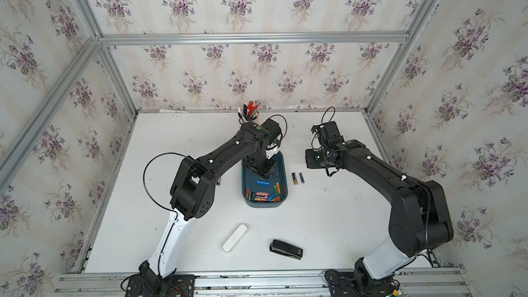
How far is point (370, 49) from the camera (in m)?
1.04
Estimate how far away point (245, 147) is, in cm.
65.0
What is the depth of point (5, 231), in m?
0.60
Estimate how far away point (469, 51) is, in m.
0.76
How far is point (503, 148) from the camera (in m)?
0.67
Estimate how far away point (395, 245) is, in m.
0.50
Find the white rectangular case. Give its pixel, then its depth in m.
(239, 232), 0.827 m
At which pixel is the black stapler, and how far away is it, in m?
(277, 246), 0.797 m
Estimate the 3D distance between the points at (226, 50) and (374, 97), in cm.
74.3
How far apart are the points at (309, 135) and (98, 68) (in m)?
0.93
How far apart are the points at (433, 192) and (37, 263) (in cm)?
98.8
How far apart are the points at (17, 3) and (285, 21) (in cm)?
80.7
